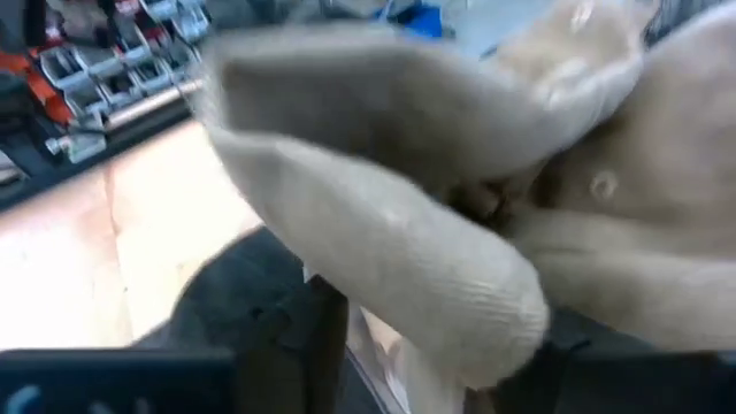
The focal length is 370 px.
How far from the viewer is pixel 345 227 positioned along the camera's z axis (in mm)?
67

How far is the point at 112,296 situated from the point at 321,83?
0.358 meters

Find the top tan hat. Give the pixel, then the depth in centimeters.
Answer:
[401, 230], 6.4 centimeters

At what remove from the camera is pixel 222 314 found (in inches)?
9.50

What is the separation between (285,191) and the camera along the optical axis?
0.071 metres

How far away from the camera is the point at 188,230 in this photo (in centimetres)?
38.2

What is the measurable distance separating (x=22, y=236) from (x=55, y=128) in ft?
0.574

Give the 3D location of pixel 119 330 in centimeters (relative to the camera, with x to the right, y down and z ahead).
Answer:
(-20.8, 10.0, 30.7)

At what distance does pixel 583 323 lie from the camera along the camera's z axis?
67mm

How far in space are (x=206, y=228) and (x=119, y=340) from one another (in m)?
0.123

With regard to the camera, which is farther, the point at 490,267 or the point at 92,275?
the point at 92,275

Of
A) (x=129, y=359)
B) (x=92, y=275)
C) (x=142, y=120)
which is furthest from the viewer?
(x=142, y=120)

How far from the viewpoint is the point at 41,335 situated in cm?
32.4

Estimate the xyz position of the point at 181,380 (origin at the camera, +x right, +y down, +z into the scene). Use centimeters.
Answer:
(-1.8, 1.6, 3.6)

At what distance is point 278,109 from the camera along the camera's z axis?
0.084 metres

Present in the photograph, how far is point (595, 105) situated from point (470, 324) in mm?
82

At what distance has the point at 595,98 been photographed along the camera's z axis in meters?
0.105

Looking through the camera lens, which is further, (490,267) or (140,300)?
(140,300)
